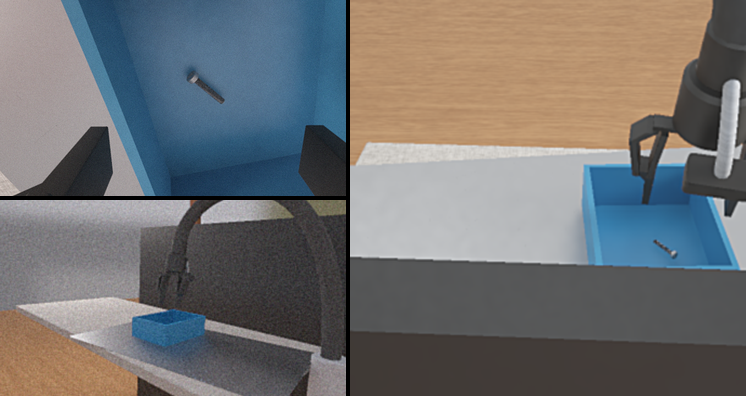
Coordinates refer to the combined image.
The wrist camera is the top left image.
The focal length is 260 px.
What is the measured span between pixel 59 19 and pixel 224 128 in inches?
5.95

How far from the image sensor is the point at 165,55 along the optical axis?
0.19 meters

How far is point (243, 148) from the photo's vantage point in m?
0.24

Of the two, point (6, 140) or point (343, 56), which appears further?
point (6, 140)

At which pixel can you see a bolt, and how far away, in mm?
(204,86), 194 mm

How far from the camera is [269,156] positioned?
247 mm

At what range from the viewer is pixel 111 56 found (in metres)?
0.14

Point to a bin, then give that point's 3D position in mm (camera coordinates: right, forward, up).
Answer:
[247, 59], at (55, 191, 28)

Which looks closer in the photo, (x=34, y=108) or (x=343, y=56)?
(x=343, y=56)

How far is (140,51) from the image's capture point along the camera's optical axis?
185 millimetres

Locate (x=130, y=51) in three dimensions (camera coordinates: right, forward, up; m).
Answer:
(-0.030, 0.184, 0.033)

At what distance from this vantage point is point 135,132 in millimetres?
156

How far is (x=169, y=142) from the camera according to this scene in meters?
0.23

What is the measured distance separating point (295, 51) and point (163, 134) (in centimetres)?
12.3

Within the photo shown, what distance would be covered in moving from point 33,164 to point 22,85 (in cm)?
8.4

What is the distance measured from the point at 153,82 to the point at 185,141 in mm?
65

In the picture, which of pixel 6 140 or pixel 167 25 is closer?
pixel 167 25

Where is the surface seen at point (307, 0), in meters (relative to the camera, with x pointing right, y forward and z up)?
(0.088, 0.170, 0.064)

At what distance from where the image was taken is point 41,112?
213 millimetres
